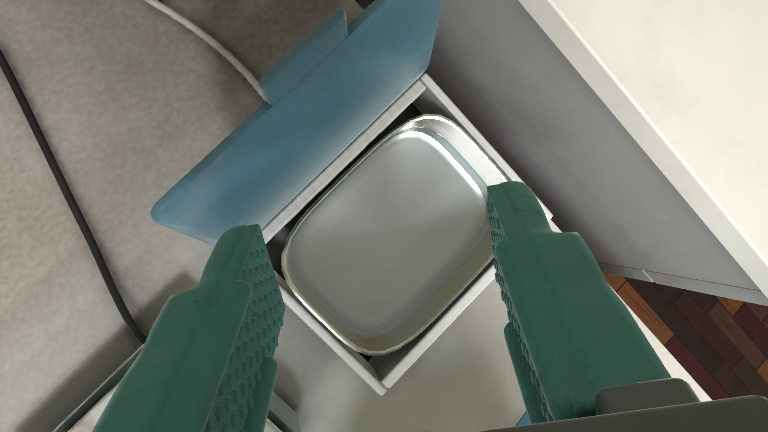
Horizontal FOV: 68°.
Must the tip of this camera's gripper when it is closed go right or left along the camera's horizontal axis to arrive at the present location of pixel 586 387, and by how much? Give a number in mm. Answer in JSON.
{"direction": "right", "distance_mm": 29}

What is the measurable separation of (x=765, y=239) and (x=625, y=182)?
0.100 m

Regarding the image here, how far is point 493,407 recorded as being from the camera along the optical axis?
466 millimetres

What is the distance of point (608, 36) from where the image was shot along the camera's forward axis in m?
0.320

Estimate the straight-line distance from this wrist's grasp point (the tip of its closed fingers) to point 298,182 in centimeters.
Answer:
17.0

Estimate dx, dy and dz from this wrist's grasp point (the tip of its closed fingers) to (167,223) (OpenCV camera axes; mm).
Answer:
(-81, -6, 64)

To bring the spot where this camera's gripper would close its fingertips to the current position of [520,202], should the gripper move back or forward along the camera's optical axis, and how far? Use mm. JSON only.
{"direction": "back", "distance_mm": 22}

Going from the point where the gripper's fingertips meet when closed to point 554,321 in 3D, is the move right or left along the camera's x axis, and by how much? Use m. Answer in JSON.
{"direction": "right", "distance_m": 0.029}

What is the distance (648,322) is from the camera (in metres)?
1.342

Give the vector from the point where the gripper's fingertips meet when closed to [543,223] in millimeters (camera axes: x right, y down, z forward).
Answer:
(35, -7, -30)

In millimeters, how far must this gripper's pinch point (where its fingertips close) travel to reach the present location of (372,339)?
230

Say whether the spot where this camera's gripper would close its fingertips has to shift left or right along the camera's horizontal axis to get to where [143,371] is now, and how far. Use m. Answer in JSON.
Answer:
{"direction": "left", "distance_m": 0.042}

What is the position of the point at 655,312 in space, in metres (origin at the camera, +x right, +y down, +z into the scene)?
(0.639, 0.227, 1.345)

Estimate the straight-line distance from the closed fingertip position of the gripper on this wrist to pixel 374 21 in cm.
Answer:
11.1

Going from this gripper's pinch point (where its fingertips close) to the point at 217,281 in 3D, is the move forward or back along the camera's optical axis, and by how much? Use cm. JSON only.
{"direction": "back", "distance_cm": 2.9}

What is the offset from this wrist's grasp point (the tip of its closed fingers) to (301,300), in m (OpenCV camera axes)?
(-0.048, 0.041, 0.186)

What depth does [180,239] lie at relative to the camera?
16.35 inches

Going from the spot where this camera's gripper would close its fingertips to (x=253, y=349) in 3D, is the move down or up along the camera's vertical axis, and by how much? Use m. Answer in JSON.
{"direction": "down", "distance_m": 0.021}

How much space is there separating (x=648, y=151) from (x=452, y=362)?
0.718 ft
